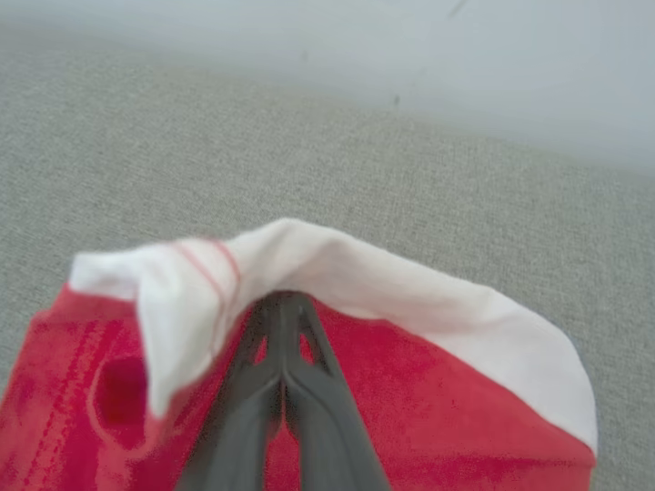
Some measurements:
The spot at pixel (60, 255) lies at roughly 7.6 inches from the camera.
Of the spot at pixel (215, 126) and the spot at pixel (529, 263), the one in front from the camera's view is the spot at pixel (529, 263).
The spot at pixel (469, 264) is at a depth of 8.1 inches.
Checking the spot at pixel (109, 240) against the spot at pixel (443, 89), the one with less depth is the spot at pixel (109, 240).
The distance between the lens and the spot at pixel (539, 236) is 8.7 inches.
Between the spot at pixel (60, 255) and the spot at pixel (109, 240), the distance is 0.9 inches.
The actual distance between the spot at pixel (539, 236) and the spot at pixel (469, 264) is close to 1.7 inches.
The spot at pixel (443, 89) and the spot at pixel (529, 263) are 9.8 inches apart.
